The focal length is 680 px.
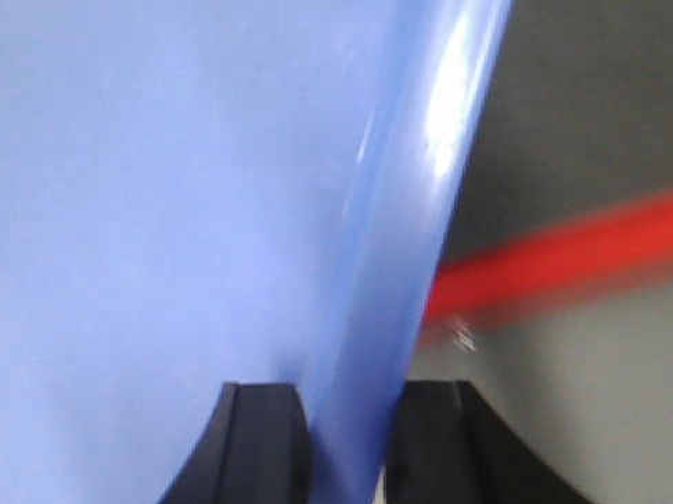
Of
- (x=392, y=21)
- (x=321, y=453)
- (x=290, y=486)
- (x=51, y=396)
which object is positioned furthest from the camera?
(x=51, y=396)

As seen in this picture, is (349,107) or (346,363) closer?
(346,363)

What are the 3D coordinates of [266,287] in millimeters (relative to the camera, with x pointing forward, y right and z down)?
(167, -17, 9)

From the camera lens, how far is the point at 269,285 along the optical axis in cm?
16.7

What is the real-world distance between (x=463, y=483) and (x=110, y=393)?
116 mm

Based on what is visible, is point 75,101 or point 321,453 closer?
point 321,453

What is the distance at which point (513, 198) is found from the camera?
33.8 cm

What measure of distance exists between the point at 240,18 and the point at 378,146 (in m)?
0.06

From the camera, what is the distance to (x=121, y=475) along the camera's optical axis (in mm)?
178

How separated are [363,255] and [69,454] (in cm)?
10.8

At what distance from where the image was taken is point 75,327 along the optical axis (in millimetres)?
177

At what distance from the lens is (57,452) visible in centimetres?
18.0

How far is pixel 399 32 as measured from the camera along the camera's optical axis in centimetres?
14.2

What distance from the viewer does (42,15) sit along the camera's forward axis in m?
0.18

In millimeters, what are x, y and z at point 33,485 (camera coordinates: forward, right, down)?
(181, -79, 61)

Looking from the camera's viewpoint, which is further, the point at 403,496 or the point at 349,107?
the point at 349,107

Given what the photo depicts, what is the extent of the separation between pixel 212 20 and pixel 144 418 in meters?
0.10

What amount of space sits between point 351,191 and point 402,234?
0.119ft

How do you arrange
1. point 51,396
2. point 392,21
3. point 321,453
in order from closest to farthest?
point 321,453 < point 392,21 < point 51,396

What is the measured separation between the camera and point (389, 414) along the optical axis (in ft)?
0.36

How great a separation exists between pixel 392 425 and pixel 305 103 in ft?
0.28

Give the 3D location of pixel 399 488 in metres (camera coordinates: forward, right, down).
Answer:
(0.094, 0.009, 0.032)

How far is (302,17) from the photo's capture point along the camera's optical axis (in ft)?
0.53
